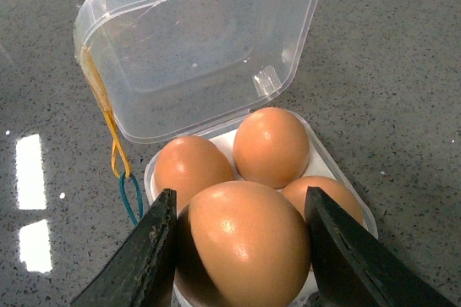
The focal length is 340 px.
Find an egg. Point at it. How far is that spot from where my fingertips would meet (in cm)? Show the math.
Where the fingertips would meet: pixel (232, 200), depth ≈ 10.0 cm
Egg: pixel (244, 261), depth ≈ 8.1 cm
Ahead = object depth − fingertip depth = 8.1 − 10.0 = -1.9 cm
Right of the fingertips ≈ 0.1 cm
Down from the fingertips ≈ 1.1 cm
Distance = √(ahead² + right² + down²) = √((-1.9)² + 0.1² + 1.1²) = 2.2 cm
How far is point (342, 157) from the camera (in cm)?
22.1
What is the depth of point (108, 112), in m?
0.153
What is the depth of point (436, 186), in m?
0.202
